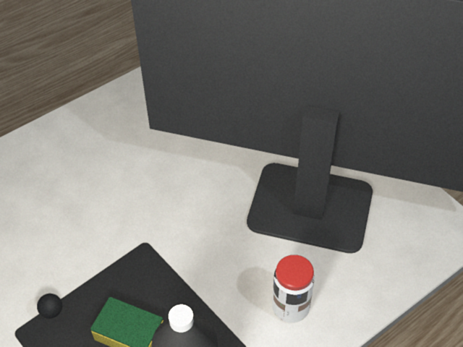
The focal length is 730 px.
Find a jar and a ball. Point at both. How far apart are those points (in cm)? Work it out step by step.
Jar: at (292, 288), depth ≈ 115.1 cm
Ball: at (49, 306), depth ≈ 122.1 cm
Offset in the image plane ≈ 40.4 cm
Depth offset = 122.1 - 115.1 = 7.0 cm
Total distance = √(offset in the image plane² + depth offset²) = √(40.4² + 7.0²) = 41.0 cm
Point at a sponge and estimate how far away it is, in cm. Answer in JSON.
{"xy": [124, 325], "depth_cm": 119.6}
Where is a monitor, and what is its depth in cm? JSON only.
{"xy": [312, 98], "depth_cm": 116.2}
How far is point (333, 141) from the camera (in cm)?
118.6
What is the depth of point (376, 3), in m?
0.990
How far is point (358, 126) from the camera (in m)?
1.183
